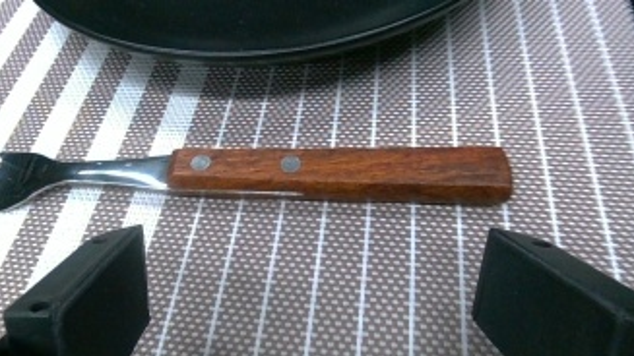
Operator: For my lab report, what is the width of the wooden handle near (456, 175) in cm? Digits only.
Robot: 1.5
Operator: What length does the wooden handle near (456, 175) have in cm? Digits only.
Robot: 9.9
